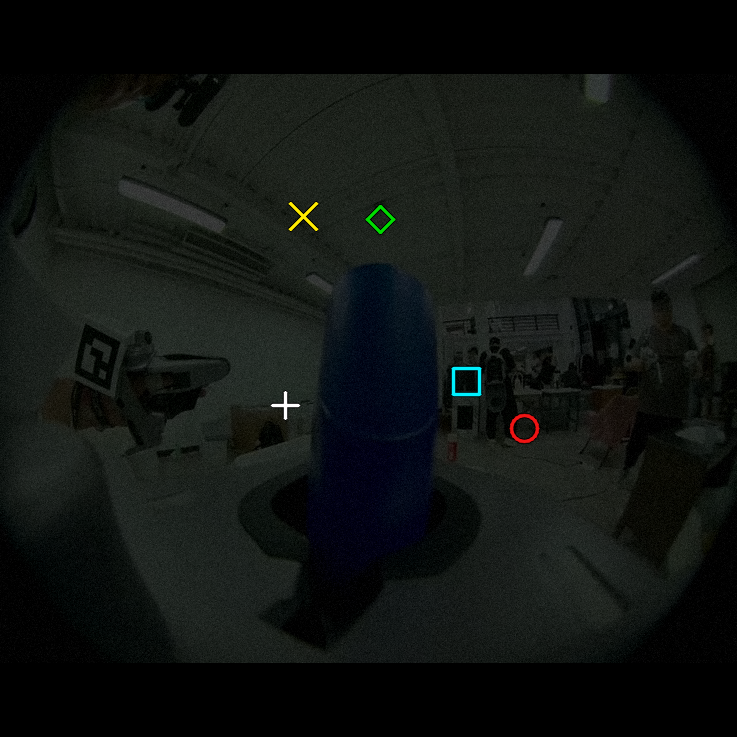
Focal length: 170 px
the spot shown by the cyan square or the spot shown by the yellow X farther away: the spot shown by the cyan square
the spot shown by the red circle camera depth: 2.53 m
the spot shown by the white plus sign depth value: 3.20 m
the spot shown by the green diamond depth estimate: 1.60 m
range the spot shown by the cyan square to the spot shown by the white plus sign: 3.65 m
